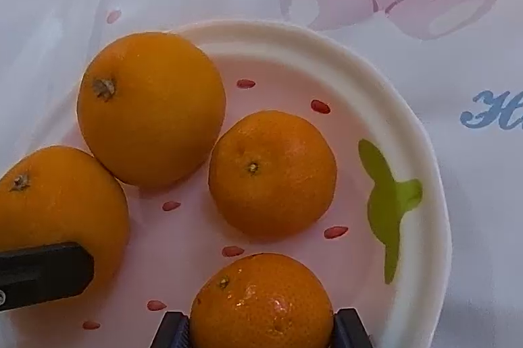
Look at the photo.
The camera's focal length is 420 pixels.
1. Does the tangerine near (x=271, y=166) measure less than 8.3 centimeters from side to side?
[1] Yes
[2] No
[1] Yes
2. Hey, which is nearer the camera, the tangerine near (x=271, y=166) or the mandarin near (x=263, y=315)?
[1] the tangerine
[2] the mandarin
[2] the mandarin
